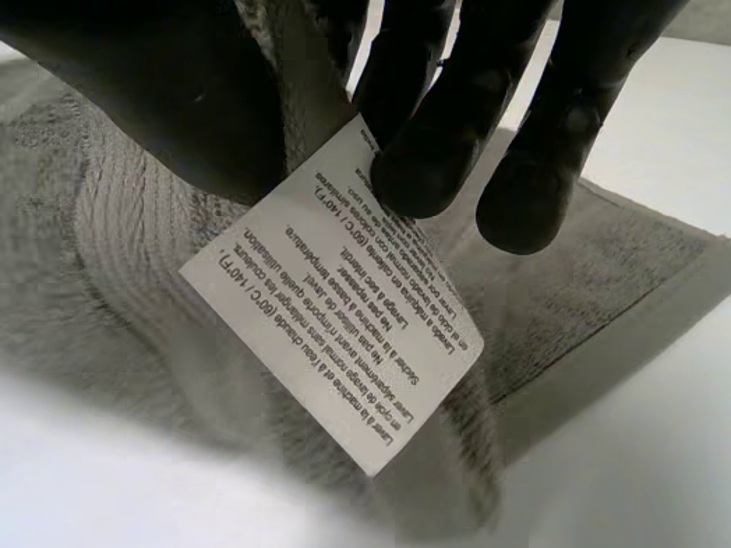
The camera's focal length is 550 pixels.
Input: Give the 3D distance separating the surface at (717, 200) and the surface at (657, 57). Roughly is fine.
Output: ~253 mm
Input: If you stretched a string from the surface at (625, 154) straight to the surface at (730, 168), how long would it be? Roughly is fine.
Output: ~72 mm
Input: How much extra depth does the surface at (726, 75) have over the surface at (717, 200)? Roughly is fine.
Output: ~139 mm
Input: Need the farther of the surface at (691, 78) and the surface at (730, 168) from the camera.
Output: The surface at (691, 78)
Input: Please determine whether the surface at (657, 57) is closer to the camera than the surface at (625, 154).
Output: No
